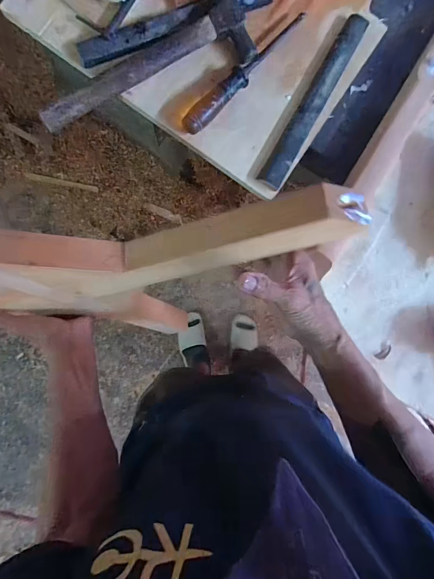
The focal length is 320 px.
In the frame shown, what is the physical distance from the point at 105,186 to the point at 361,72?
1.00m

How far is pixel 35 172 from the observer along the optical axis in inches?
48.97

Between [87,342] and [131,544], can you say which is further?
[87,342]

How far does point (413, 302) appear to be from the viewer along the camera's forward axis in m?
0.51

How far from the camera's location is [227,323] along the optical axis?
131.6 cm

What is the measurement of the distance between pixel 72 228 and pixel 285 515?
1313mm

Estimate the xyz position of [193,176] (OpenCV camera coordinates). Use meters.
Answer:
(-0.089, -0.429, 1.212)

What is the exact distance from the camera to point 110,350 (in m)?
1.27

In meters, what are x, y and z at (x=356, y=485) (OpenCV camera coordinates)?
(0.094, 0.132, 0.215)

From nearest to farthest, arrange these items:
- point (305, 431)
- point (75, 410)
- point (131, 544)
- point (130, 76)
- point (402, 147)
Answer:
point (131, 544)
point (305, 431)
point (75, 410)
point (130, 76)
point (402, 147)

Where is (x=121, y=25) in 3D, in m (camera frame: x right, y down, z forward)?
(-0.137, -0.379, 0.460)

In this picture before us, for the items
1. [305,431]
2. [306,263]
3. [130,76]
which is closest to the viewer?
[305,431]

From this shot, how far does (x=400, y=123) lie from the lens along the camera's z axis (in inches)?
19.48

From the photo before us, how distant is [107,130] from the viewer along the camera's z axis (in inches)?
46.90

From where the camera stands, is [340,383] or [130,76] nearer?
[340,383]

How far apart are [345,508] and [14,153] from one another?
1.49m

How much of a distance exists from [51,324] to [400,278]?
539mm

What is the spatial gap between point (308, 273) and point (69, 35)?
1.604 ft

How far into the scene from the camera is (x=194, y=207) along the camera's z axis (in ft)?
4.11

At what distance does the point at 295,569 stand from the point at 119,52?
608mm

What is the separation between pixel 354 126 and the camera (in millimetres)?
519

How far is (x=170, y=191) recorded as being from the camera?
4.122 ft

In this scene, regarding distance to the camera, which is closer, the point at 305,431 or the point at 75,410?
the point at 305,431
